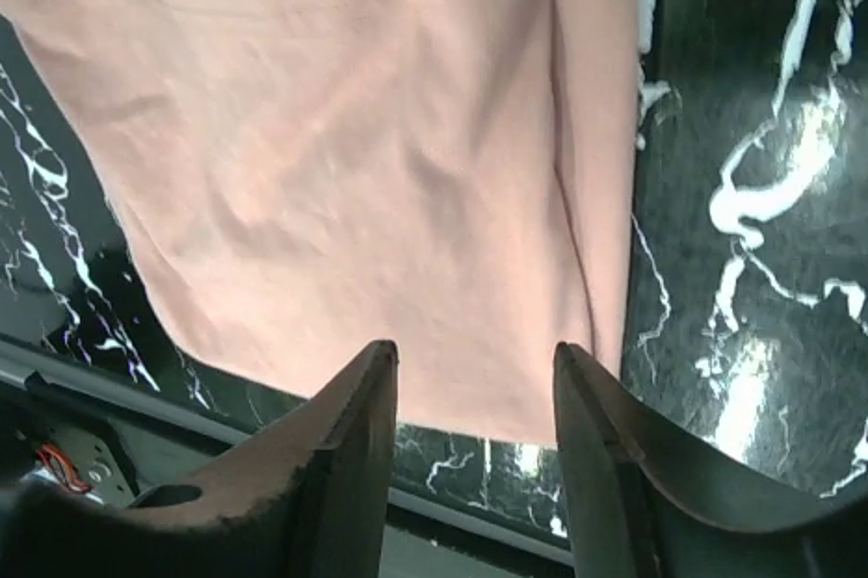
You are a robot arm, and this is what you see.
(1) The gripper must shift which way to line up with the cloth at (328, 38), left or right? Reply in plain English.
Solution: Compared with the jaws, the cloth is off to the left.
(2) Along the direction of approach, how far does the cloth lie ahead of the tips? Reply in plain English.
Solution: The gripper's remaining advance to be level with the cloth is 67 millimeters.
